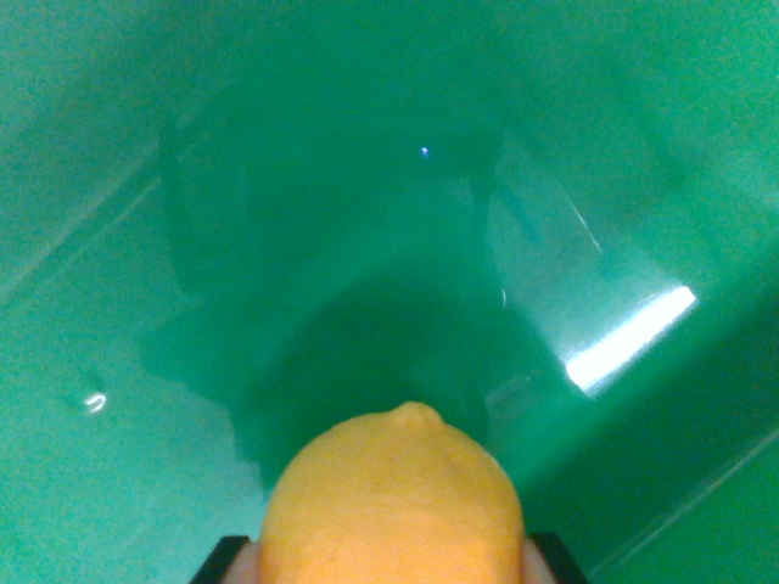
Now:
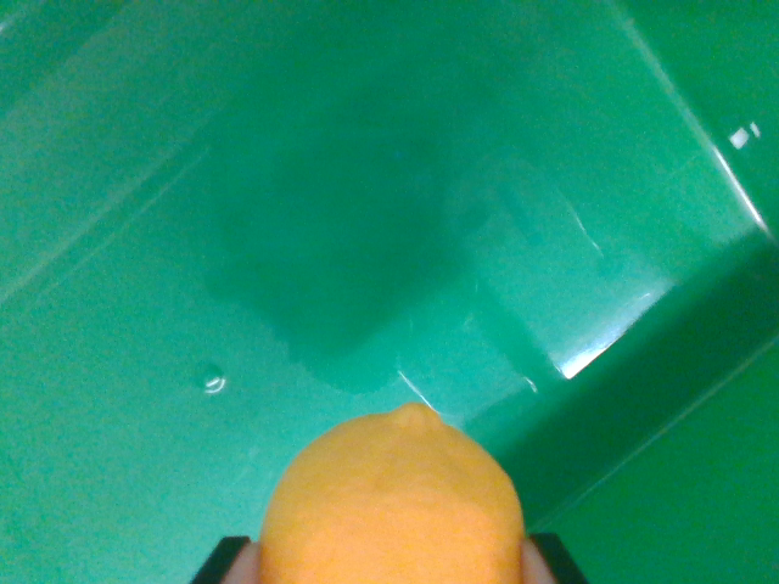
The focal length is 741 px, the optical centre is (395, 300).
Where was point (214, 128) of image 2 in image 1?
[80, 17]
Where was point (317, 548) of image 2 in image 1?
moved
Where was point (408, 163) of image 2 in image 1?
[374, 76]
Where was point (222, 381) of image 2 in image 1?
[102, 399]
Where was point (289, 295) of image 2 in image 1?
[200, 271]
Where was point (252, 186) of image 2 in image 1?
[140, 108]
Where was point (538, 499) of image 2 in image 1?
hidden
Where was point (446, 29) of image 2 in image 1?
out of view
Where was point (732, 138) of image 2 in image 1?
out of view
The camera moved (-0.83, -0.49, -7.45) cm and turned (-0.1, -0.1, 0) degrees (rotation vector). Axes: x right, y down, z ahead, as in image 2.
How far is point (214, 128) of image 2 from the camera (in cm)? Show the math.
Match in image 1: (80, 17)
Lens distortion: small
Corrected for the turn = (80, 17) rotated by (0.1, 0.1, 0) degrees = (81, 16)
Parallax in x = 81 - 214 = -133 px
Pixels from centre = 81 - 395 = -314 px
Depth = (focal length × move right - pixels from centre × move ahead) / parallax = (741 × (-0.83) - (-314) × (-7.45)) / (-133) = (-615.03 - 2339.3) / (-133) = -2954.33 / (-133) = 22.2 cm
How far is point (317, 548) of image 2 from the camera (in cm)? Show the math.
Match in image 1: it moved, so can't triangulate
Depth ≈ 12.5 cm
